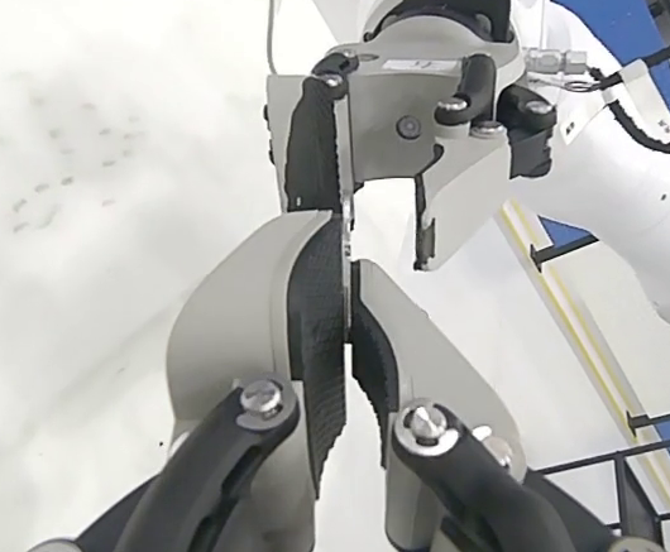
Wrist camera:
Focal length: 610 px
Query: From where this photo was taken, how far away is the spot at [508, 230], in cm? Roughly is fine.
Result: Close to 346 centimetres.
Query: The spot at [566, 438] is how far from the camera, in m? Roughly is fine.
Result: That's 3.21 metres.
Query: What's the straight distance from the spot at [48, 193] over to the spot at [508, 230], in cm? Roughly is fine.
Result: Estimated: 339 centimetres.
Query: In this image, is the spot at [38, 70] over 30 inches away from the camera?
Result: Nope.
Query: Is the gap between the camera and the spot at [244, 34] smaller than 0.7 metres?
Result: Yep.
